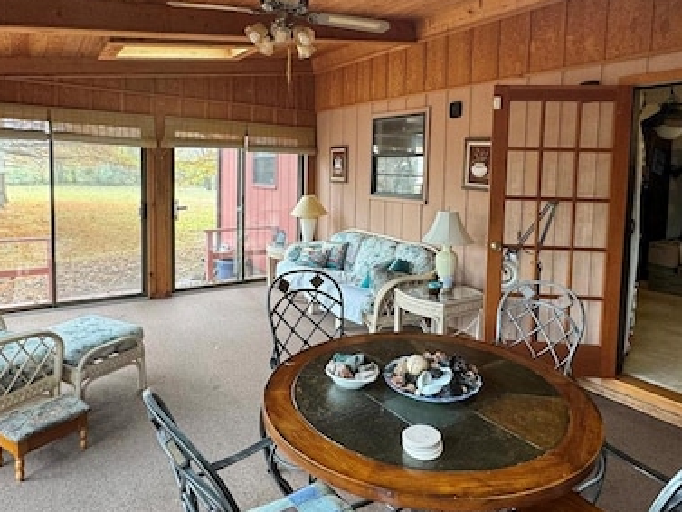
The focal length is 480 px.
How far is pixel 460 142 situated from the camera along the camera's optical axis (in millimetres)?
4282

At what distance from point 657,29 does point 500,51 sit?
1230 mm

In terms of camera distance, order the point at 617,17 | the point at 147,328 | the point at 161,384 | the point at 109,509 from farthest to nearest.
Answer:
the point at 147,328 > the point at 161,384 > the point at 617,17 > the point at 109,509

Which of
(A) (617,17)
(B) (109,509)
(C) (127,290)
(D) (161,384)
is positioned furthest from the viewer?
(C) (127,290)

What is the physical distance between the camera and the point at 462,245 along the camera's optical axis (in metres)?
4.04

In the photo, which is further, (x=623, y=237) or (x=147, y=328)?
(x=147, y=328)

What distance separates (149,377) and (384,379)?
250cm

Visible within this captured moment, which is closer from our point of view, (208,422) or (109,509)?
(109,509)

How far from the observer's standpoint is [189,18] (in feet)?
11.1

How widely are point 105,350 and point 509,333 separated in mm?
2963

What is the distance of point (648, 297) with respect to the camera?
5.94 m

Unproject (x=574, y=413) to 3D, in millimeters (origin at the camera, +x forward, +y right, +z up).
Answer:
(1680, 803, -527)

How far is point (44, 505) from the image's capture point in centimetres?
244

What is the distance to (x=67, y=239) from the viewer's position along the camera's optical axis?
18.2ft

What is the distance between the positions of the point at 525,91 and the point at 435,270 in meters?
1.69

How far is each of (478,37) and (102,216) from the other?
180 inches

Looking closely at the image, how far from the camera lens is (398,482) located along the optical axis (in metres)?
1.34

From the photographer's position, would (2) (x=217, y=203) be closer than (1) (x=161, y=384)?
No

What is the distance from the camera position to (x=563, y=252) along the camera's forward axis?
3560 millimetres

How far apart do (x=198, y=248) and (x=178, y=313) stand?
126 cm

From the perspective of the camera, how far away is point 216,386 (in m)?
3.63

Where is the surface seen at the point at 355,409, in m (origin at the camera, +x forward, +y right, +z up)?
(1.71, 0.06, -0.51)

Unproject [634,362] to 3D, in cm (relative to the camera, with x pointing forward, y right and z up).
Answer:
(380, 232, -82)
